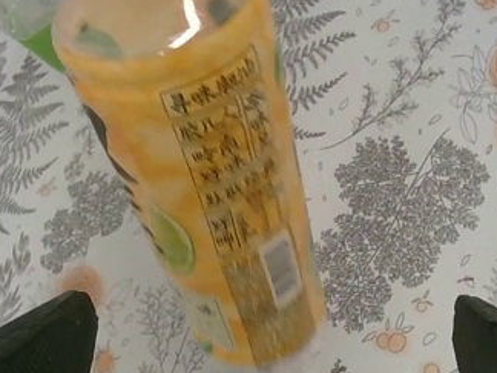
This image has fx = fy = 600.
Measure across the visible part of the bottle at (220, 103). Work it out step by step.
Real span ~ 5.2 cm
Edge pixels: (107, 124), (285, 91)
Span in the image = sqrt((285 - 107)**2 + (124 - 91)**2) = 181 px
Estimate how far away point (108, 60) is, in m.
0.153
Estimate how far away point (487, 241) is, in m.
0.334
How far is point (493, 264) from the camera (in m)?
0.329
